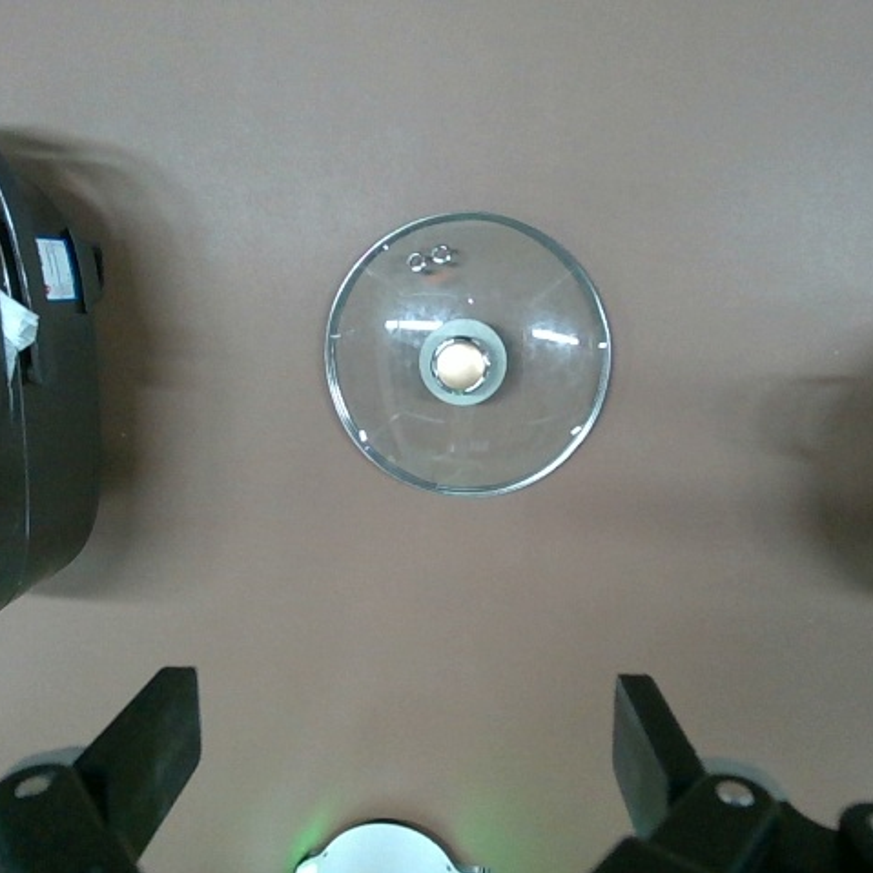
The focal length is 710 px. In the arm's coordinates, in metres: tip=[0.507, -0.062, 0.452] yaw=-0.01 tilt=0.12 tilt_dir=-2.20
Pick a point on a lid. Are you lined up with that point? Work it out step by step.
Lid: at (469, 356)
Going straight down, the gripper lands at: (477, 418)
Gap right in the picture ≈ -0.003 m
Gap up in the picture ≈ 0.058 m
Picture right, in the arm's axes = (cos(yaw), sin(yaw)) = (cos(-0.01), sin(-0.01)) = (1.000, -0.010)
Picture up, in the arm's axes = (-sin(yaw), cos(yaw)) = (0.010, 1.000)
Move = gap right · picture right + gap up · picture up = -0.003 · (1.000, -0.010) + 0.058 · (0.010, 1.000) = (-0.002, 0.058) m
New position = tip + move = (0.507, -0.062) + (-0.002, 0.058) = (0.505, -0.004) m
Distance to move = √((-0.002)² + 0.058²) = 0.058 m
Lined up (within 0.02 m)? 0.058 ≥ 0.02, so no
